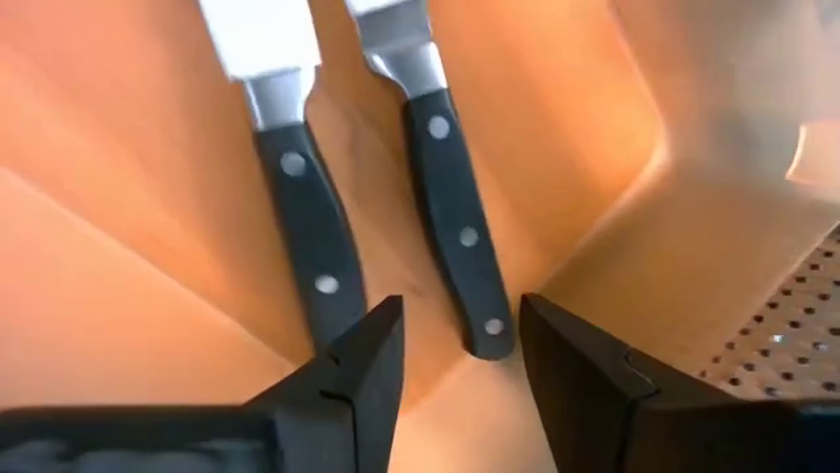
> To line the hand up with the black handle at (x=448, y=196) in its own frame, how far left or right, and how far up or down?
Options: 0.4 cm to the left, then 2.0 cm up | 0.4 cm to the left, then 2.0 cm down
0.4 cm to the left, then 2.0 cm up
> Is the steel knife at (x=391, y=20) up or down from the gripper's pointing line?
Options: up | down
up
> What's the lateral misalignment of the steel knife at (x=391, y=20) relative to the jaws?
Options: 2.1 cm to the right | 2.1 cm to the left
2.1 cm to the left
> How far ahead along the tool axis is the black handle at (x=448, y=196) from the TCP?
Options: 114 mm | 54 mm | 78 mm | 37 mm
37 mm
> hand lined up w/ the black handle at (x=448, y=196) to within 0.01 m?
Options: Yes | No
No
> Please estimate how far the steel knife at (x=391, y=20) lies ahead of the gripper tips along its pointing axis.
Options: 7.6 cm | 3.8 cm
3.8 cm
